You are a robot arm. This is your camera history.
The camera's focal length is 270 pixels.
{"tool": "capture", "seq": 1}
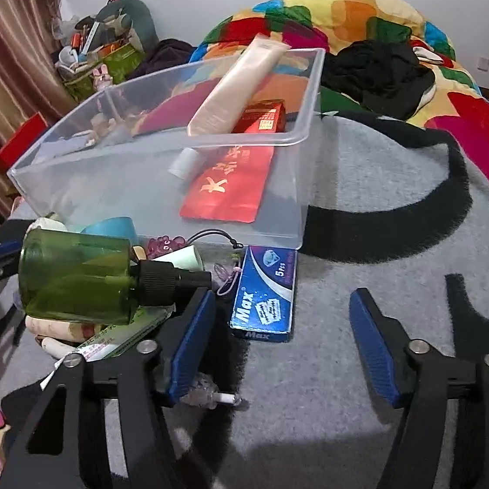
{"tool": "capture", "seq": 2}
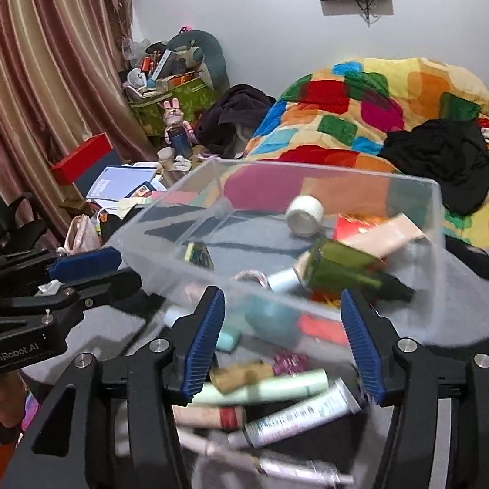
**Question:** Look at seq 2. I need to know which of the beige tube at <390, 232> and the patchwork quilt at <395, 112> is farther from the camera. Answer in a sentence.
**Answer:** That would be the patchwork quilt.

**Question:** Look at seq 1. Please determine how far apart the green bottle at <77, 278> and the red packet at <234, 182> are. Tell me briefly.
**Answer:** About 8.0 cm, straight-line.

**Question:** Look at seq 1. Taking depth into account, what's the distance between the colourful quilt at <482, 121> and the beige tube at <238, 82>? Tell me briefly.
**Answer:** 48.9 cm

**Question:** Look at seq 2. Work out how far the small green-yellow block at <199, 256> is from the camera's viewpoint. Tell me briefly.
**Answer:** About 24.2 cm from the camera.

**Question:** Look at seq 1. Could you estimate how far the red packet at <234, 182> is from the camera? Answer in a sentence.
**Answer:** It's 11.8 cm away.

